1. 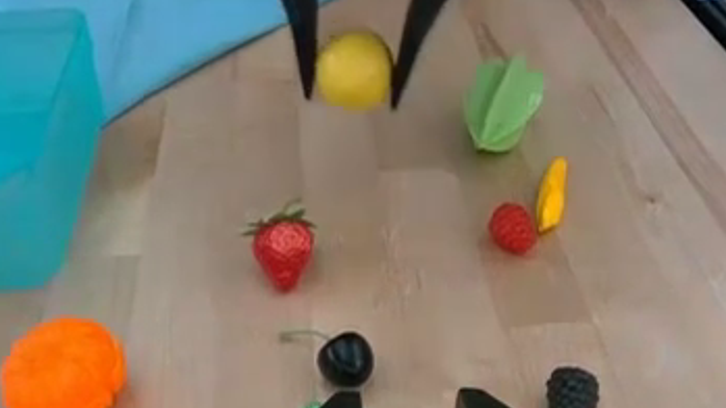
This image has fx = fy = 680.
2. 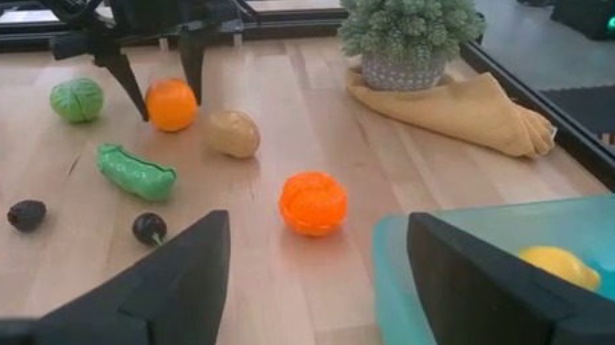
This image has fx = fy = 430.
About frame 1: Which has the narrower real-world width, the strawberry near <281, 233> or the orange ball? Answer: strawberry
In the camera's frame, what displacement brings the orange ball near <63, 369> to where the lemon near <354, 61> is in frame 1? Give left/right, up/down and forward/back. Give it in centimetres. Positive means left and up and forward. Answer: [-12.1, 15.6, 8.1]
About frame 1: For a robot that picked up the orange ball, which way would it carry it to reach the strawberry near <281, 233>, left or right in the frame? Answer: right
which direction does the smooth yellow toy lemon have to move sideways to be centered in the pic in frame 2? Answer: left
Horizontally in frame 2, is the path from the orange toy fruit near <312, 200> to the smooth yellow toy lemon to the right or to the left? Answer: right
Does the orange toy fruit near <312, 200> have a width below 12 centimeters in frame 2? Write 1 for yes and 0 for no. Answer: 1
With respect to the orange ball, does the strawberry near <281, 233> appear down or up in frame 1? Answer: up
